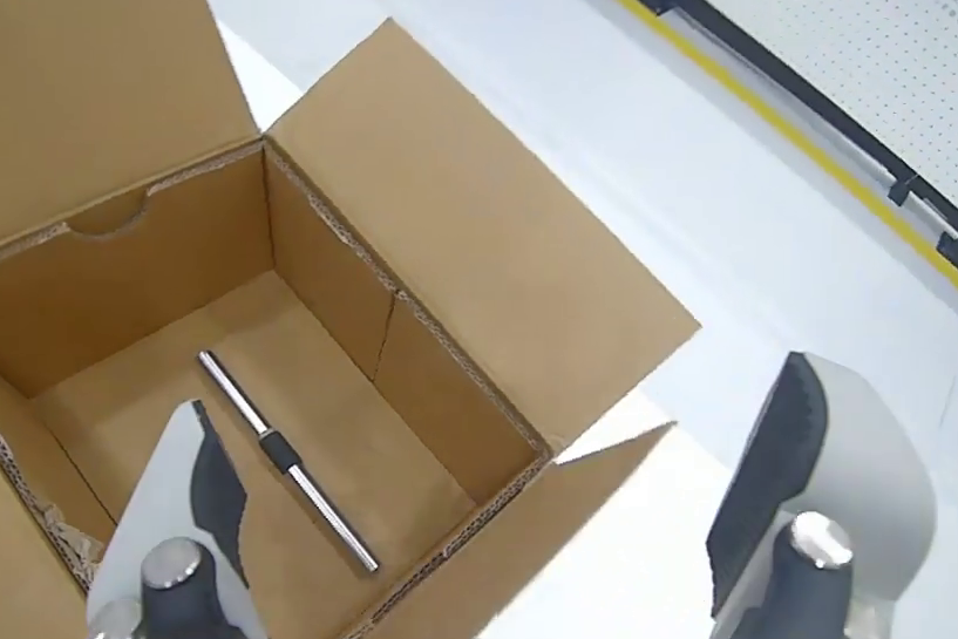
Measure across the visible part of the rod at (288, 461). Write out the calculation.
Real span ≈ 22.7 cm
Edge pixels: (198, 353), (378, 569)
Span in pixels = √((378 - 198)² + (569 - 353)²) = 281 px
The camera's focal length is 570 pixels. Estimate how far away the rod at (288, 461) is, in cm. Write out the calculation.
Distance = focal length × real span / span in pixels = 570 × 22.7 / 281 = 46.0 cm
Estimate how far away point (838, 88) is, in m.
2.072
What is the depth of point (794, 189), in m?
1.933
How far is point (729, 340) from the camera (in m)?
1.518
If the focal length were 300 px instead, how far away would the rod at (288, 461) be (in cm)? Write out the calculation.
Distance = focal length × real span / span in pixels = 300 × 22.7 / 281 = 24.2 cm
